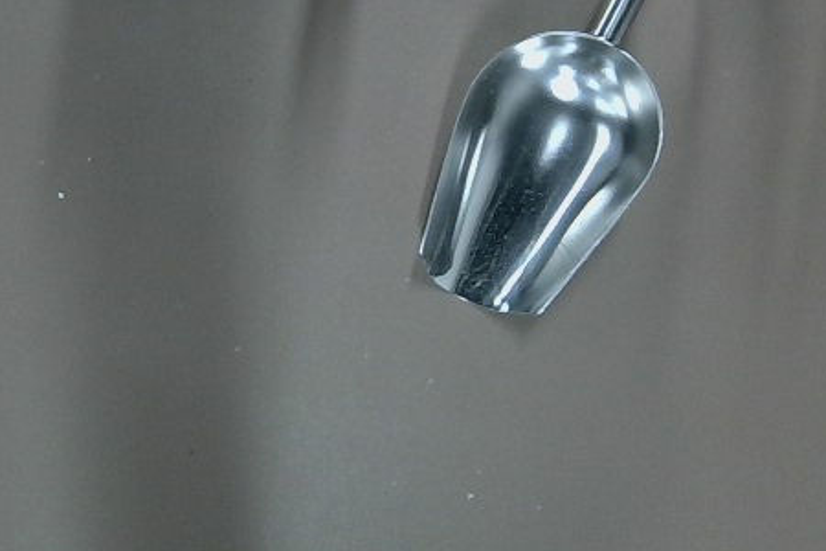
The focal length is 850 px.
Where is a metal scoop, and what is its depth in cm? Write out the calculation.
Location: (557, 134)
Edge pixels: (524, 40), (660, 140)
Apparent span = √((660 - 524)² + (140 - 40)²) = 169 px
True span ≈ 8.5 cm
Distance from the camera = focal length · true span / apparent span = 850 · 8.5 / 169 = 42.8 cm
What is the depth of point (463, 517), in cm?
44.4
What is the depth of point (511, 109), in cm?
41.7
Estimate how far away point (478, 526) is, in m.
0.44
